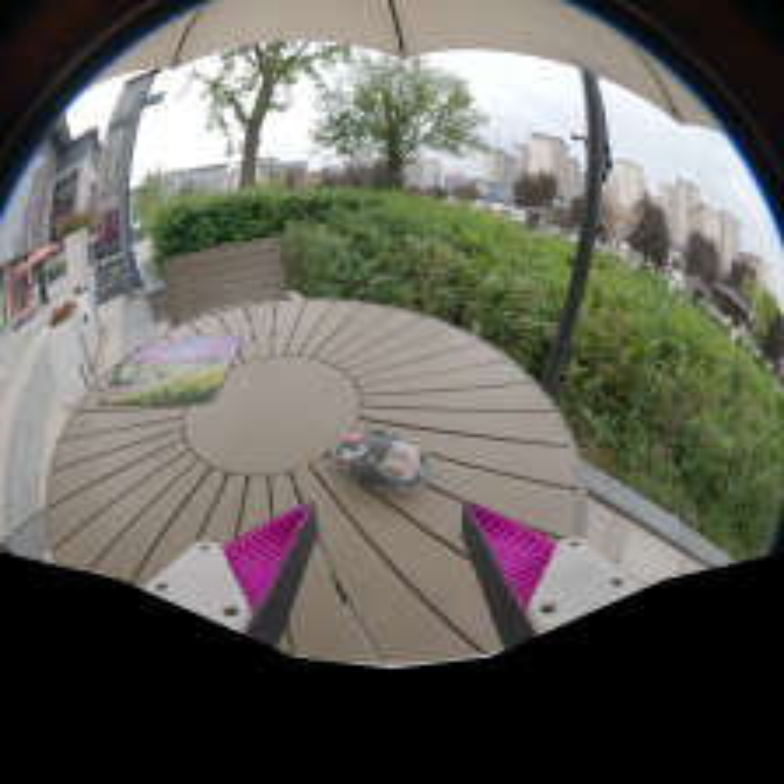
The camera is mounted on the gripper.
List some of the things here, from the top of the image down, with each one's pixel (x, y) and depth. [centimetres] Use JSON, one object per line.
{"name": "brown wooden chair", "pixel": [236, 274], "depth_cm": 103.1}
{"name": "colorful floral placemat", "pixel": [194, 369], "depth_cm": 44.0}

